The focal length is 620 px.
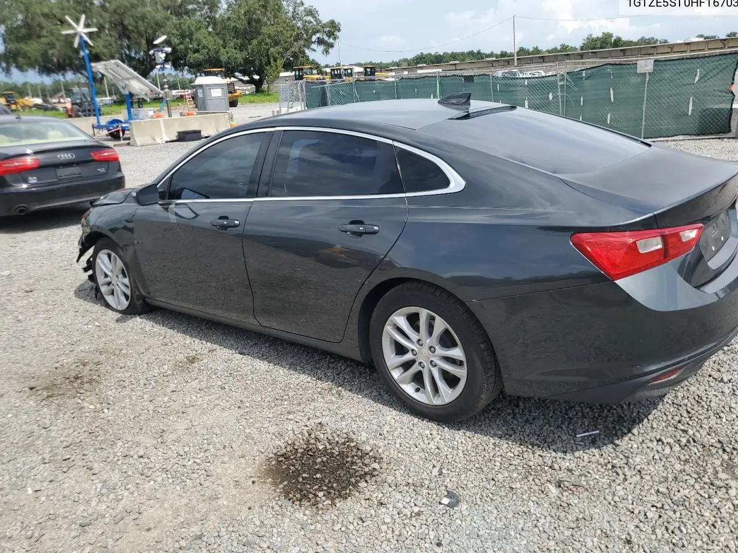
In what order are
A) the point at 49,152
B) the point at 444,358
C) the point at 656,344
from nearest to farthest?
the point at 656,344 → the point at 444,358 → the point at 49,152

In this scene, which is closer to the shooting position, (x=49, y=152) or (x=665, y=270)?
(x=665, y=270)

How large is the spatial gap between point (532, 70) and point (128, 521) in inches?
887

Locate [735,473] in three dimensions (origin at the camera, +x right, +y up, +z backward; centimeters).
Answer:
(165, -89, -278)

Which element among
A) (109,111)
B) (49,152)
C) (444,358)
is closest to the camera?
(444,358)

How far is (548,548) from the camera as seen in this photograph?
2.46 meters

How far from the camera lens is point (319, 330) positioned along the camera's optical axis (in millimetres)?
3778

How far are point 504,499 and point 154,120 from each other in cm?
2023

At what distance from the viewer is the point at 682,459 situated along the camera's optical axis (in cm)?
291

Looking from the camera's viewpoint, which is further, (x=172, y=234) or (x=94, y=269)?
(x=94, y=269)

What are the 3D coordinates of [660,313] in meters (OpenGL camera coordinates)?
(1.25, -0.16, -2.64)

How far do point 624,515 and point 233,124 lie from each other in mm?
22564

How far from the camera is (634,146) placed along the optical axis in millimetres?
3660

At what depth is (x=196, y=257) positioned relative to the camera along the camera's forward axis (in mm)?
4413

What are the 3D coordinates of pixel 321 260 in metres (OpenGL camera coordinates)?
(-0.27, 0.09, -3.59)

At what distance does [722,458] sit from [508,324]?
1.18 metres

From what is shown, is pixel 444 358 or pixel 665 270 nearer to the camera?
pixel 665 270

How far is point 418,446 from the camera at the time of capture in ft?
10.5

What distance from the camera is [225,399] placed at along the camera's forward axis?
3.86 metres

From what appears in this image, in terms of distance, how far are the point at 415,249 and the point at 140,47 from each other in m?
69.0

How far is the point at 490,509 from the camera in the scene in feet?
8.89

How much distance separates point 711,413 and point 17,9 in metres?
69.4

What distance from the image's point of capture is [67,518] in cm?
290
